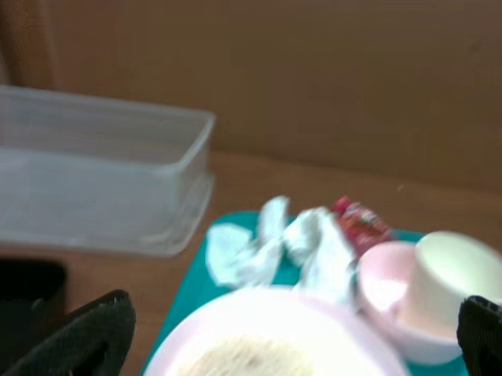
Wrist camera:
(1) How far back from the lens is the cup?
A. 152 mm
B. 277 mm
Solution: B
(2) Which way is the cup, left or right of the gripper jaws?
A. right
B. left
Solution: A
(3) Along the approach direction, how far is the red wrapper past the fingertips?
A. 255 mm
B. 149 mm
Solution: A
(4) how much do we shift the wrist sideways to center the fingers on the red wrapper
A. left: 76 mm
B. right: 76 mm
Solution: B
